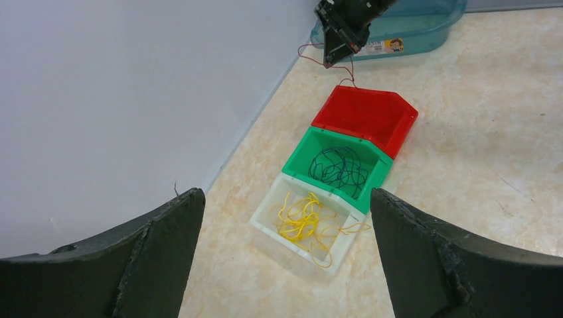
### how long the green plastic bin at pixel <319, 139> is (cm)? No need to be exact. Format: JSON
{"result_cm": 18}

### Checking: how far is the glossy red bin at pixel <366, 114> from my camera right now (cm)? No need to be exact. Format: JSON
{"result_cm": 65}

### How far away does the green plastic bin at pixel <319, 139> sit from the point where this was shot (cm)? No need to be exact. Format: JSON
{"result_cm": 62}

